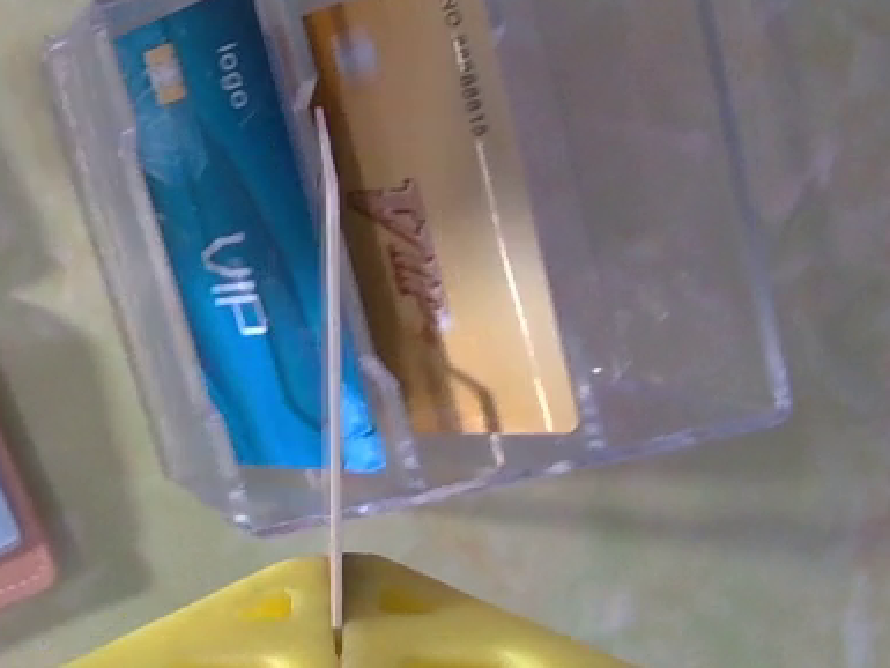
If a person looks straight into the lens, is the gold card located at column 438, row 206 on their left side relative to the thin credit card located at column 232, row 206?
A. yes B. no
A.
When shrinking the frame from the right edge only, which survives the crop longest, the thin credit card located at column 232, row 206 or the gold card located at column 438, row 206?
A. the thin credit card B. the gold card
A.
